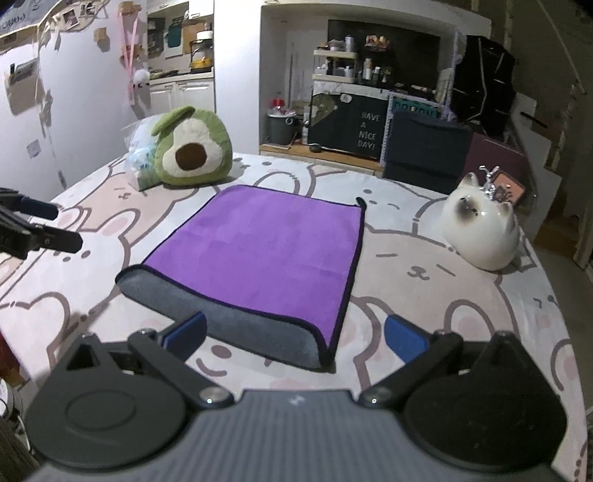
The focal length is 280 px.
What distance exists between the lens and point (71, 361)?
0.201ft

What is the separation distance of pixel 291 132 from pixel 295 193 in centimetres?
187.3

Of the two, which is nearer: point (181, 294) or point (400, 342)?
point (400, 342)

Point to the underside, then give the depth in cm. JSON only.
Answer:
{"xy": [241, 330], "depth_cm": 28.3}

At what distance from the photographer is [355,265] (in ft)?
1.271

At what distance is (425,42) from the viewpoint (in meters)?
1.569

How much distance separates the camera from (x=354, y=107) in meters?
1.865

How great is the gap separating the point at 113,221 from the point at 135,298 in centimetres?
24.2

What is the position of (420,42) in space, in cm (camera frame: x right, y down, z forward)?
(101.5, -170.8, 158.3)

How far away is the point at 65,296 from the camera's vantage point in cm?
30.4

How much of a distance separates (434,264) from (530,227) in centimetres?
227.3

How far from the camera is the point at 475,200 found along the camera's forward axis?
15.24 inches

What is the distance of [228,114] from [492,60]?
2132 mm

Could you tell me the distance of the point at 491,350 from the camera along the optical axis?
6.7 centimetres

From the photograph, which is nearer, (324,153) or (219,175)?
(219,175)

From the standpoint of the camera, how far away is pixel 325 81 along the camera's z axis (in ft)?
5.990

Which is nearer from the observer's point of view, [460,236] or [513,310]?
[513,310]

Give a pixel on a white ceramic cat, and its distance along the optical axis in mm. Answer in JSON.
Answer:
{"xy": [481, 234], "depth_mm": 368}

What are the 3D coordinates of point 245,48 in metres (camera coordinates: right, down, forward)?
(-0.394, -1.605, 1.709)
